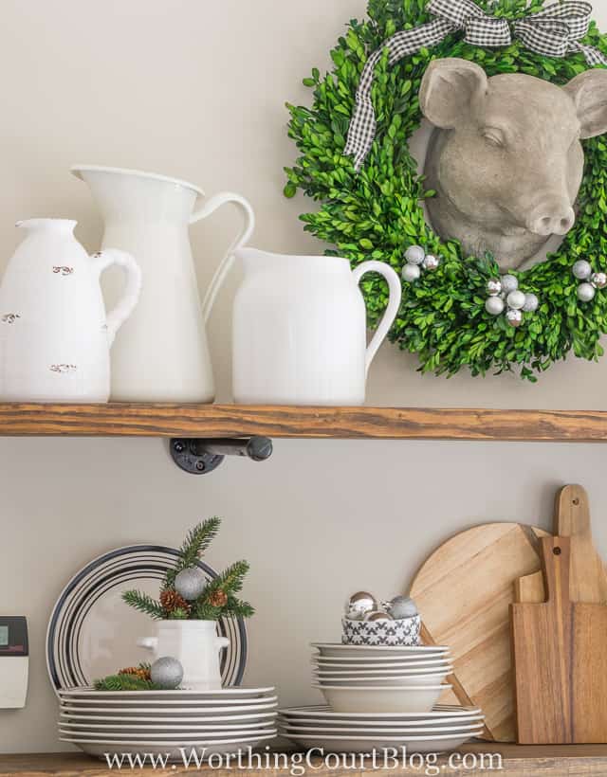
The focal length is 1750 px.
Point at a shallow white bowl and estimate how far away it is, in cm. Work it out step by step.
Location: (382, 679)
Edges: (315, 680), (448, 675)
Size in the image = √((448 − 315)² + (680 − 675)²) = 133 px
Real size ≈ 17.0 cm
Distance = focal length × real size ÷ size in the image = 1750 × 17.0 ÷ 133 = 223.7 cm
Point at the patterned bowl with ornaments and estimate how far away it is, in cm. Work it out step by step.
Location: (382, 632)
Edges: (342, 633), (420, 631)
Size in the image = √((420 − 342)² + (633 − 631)²) = 78 px
Real size ≈ 10.0 cm
Distance = focal length × real size ÷ size in the image = 1750 × 10.0 ÷ 78 = 224.4 cm
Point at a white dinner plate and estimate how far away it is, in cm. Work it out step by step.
Location: (163, 711)
Edges: (63, 711), (277, 705)
Size in the image = √((277 − 63)² + (711 − 705)²) = 214 px
Real size ≈ 26.1 cm
Distance = focal length × real size ÷ size in the image = 1750 × 26.1 ÷ 214 = 213.4 cm
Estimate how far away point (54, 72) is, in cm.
243.9
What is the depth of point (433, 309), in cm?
245.4
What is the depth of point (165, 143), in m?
2.466
